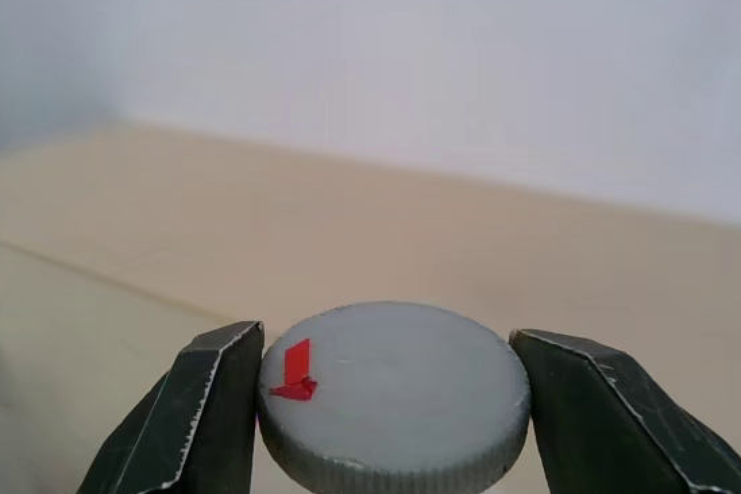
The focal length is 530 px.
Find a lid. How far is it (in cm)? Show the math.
Position in the image: (392, 404)
Edges: (259, 408), (529, 408)
Size in pixels = 529 - 259 = 270 px
Physical size ~ 4.3 cm
Depth = focal length * physical size / size in pixels = 530 * 4.3 / 270 = 8.4 cm
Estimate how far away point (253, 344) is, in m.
0.092
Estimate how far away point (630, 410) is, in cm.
6.5
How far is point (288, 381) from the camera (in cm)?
9.1
